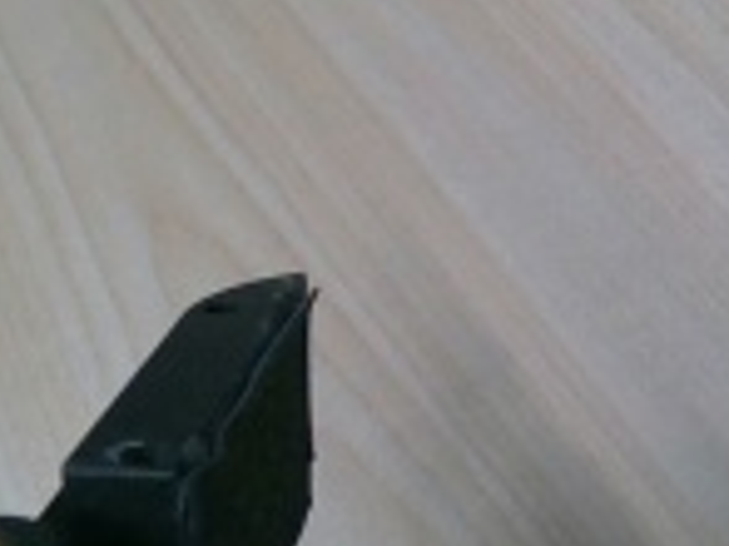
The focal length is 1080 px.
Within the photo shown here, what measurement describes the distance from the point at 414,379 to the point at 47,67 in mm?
95

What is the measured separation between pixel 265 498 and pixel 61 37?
0.139 metres

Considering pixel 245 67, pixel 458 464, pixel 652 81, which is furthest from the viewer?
pixel 245 67

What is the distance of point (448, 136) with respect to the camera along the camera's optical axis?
0.539 ft

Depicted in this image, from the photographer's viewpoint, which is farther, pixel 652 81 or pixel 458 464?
pixel 652 81

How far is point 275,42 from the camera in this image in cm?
18.4

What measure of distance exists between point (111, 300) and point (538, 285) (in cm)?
6.4

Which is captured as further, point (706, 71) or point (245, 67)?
point (245, 67)

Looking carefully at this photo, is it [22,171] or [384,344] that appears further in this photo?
[22,171]

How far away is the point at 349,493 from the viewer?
140 mm

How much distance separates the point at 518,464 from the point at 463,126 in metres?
0.055

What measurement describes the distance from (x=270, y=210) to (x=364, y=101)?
0.023m

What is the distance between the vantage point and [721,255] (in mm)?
142

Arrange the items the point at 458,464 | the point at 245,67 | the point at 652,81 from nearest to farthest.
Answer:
the point at 458,464
the point at 652,81
the point at 245,67

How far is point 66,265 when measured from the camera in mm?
172

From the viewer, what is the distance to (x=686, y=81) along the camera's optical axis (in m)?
0.157

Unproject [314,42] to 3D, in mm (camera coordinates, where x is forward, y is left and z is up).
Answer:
(182, 8, 38)

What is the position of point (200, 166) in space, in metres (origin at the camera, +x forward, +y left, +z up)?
(0.175, 0.025, 0.017)

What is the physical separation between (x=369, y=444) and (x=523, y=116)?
5.5cm

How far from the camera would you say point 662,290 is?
0.465ft

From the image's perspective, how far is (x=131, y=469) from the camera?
0.069 metres

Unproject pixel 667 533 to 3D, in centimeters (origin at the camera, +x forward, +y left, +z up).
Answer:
(12.6, -3.6, -3.1)

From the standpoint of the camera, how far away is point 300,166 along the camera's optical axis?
6.68 inches
